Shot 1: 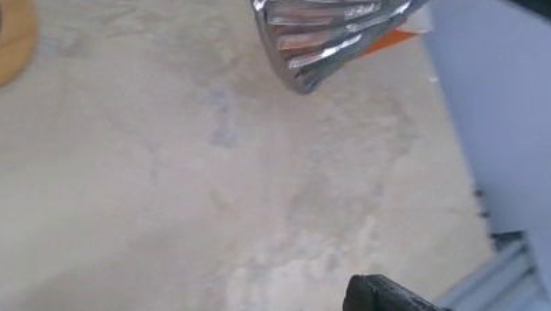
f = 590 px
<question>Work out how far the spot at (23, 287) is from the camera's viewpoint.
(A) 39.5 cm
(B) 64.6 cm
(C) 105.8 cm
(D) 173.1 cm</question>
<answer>A</answer>
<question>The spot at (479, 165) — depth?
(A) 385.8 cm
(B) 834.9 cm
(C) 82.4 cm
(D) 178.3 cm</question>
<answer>C</answer>
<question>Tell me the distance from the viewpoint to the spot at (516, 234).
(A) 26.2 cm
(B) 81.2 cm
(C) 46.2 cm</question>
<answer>B</answer>
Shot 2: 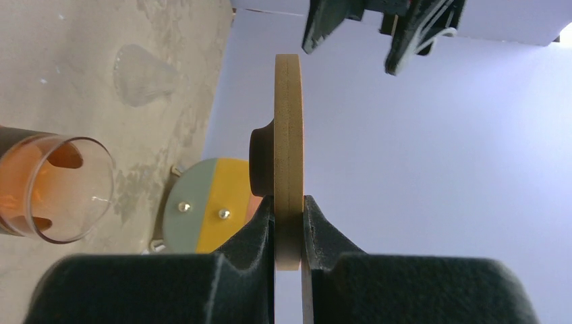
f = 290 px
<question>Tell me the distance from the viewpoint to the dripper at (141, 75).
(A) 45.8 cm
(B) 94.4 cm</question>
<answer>A</answer>
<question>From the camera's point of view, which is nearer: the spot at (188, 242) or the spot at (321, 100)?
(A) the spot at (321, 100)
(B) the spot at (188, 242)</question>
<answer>B</answer>
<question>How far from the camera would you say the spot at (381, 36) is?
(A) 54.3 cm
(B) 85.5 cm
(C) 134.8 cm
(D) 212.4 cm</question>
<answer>B</answer>
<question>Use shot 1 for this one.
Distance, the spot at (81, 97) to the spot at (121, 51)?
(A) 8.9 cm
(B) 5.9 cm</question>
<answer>B</answer>
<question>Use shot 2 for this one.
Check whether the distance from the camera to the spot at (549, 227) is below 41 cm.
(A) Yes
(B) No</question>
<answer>B</answer>
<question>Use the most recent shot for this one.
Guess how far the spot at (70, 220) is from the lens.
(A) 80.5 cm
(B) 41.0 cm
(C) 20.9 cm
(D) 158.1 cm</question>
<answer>C</answer>
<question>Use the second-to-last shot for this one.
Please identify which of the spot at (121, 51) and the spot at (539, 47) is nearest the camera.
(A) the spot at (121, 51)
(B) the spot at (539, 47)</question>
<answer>A</answer>
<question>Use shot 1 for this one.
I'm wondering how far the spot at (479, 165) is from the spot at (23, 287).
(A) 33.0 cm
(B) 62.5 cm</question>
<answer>B</answer>
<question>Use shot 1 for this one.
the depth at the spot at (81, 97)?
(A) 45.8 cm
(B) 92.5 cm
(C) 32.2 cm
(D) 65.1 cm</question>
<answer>A</answer>
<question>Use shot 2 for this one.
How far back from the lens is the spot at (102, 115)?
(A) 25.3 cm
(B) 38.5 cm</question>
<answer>B</answer>
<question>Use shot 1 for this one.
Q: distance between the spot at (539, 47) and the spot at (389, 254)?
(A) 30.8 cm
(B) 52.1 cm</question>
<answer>A</answer>
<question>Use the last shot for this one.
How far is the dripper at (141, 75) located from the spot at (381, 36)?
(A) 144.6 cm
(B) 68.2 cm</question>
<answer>B</answer>
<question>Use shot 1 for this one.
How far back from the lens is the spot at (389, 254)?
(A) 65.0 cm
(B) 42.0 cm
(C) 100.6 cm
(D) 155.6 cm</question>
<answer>A</answer>
